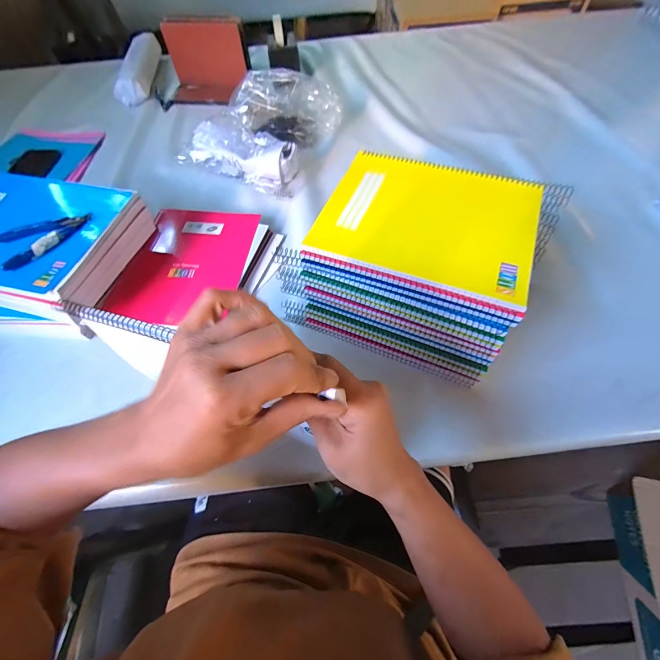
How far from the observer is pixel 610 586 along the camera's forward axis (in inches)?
30.87

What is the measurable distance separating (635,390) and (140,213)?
29.51 inches

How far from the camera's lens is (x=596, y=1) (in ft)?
5.852

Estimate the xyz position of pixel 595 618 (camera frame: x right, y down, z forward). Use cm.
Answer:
(65.3, 70.8, 77.3)

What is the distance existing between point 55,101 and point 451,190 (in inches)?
44.79

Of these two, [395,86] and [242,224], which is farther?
[395,86]

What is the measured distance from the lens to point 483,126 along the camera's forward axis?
70.4cm

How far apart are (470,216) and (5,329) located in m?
0.669

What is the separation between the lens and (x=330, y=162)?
0.677m

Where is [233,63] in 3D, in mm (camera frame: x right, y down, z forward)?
(-241, -668, 788)

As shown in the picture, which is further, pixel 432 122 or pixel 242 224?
pixel 432 122

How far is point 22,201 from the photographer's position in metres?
0.503

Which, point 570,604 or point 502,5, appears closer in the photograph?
point 570,604

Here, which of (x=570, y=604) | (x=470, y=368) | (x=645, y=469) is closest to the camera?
(x=470, y=368)

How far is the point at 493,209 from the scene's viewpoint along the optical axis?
0.379 m

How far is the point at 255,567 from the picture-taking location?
1.309 ft

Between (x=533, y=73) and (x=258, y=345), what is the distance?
3.418ft

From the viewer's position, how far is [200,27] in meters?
0.743

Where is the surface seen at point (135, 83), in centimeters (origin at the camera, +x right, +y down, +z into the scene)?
(-48.2, -61.1, 78.2)

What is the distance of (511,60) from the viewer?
82.4 cm

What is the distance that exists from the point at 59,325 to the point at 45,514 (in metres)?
0.370

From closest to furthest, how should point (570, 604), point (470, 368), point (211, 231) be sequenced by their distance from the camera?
point (470, 368) → point (211, 231) → point (570, 604)

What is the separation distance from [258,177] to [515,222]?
0.481 meters
